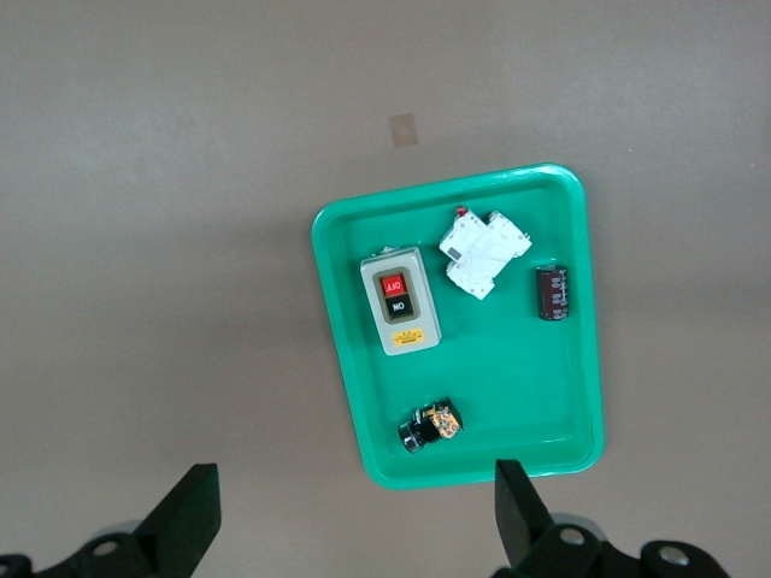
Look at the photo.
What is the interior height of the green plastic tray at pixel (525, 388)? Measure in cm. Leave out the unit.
3

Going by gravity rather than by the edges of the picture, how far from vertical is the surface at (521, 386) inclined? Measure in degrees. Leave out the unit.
89

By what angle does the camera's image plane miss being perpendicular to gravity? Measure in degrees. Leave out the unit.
17

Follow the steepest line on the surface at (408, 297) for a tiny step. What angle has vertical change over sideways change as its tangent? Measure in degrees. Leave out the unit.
7

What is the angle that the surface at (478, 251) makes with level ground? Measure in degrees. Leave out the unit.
1

